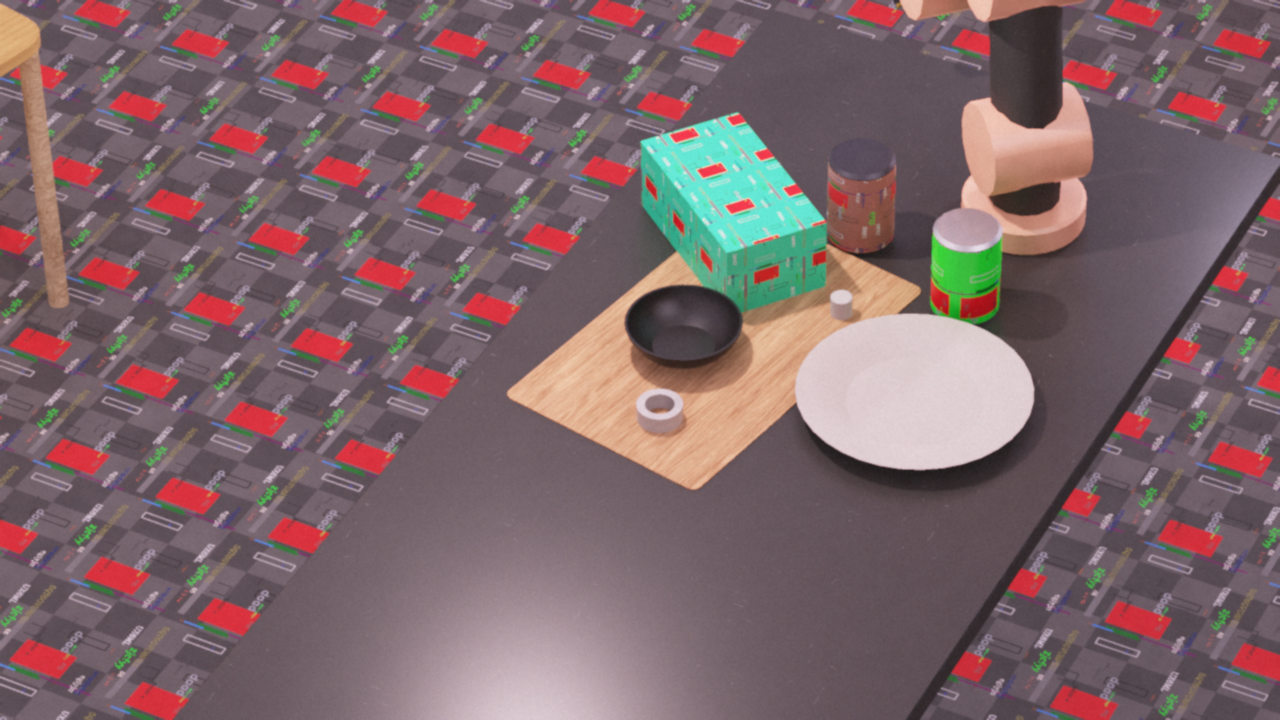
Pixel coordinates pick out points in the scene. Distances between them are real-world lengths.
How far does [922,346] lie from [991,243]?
0.133 m

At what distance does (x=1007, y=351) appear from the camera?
15.878ft

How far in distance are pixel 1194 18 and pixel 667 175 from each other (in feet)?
6.519

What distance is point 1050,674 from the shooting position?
18.719 feet

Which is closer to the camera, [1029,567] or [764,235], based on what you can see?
[764,235]

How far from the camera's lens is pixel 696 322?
4902 millimetres

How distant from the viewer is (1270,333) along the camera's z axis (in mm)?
6204

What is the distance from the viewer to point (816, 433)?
4.742 meters

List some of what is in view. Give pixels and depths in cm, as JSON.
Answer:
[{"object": "cylinder", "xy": [841, 305], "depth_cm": 489.8}]

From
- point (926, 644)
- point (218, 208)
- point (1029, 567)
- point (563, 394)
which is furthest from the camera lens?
point (218, 208)

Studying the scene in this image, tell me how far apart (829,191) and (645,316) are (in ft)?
0.837

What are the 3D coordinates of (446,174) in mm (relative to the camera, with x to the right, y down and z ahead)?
(-276, -265, 6499)

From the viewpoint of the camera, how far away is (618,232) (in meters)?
5.036

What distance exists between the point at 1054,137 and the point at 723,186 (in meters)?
0.362

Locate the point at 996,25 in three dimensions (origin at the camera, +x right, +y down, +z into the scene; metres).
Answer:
(0.381, -0.358, 4.871)

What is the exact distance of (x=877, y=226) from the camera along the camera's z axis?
4.973 m

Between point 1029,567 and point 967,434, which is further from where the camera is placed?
point 1029,567

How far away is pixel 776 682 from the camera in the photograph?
4492mm
